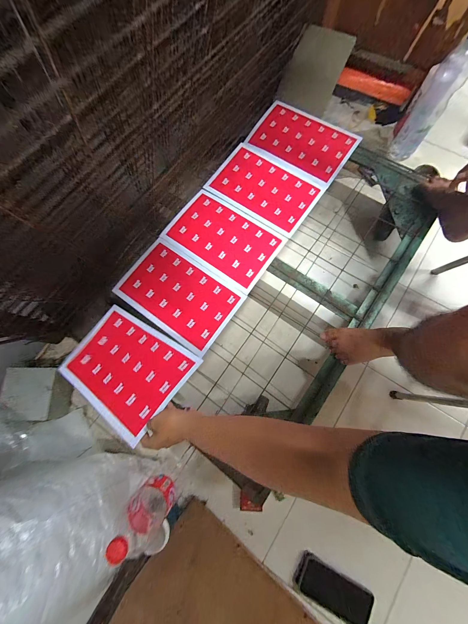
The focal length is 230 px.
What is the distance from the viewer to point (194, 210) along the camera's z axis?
2.410 ft

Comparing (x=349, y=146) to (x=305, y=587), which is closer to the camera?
(x=305, y=587)

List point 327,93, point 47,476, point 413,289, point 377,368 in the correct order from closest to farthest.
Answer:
1. point 47,476
2. point 377,368
3. point 413,289
4. point 327,93

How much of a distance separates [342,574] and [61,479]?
719 millimetres

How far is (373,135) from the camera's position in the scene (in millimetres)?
955

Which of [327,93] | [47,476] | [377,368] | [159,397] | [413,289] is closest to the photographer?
[159,397]

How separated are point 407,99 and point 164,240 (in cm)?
109.9

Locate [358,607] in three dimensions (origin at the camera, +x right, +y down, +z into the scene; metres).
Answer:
(0.295, 0.701, 0.557)

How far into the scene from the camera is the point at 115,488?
58.2 cm

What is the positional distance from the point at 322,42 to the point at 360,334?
1.100 meters

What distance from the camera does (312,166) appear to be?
2.484 ft

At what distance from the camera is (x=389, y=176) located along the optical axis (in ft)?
2.445

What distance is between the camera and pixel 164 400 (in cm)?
48.7

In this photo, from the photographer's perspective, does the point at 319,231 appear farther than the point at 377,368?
Yes

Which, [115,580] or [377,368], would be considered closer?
[115,580]

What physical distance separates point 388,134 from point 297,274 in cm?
80.8

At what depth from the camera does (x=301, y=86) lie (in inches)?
38.92

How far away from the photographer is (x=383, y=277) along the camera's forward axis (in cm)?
65.2

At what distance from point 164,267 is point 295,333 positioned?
0.450m

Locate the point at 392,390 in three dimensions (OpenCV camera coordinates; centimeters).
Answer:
(46.6, 23.1, 68.8)

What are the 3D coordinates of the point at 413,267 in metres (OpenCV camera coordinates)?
(0.613, -0.152, 0.801)

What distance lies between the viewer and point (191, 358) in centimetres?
54.6

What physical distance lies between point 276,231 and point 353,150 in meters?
0.383
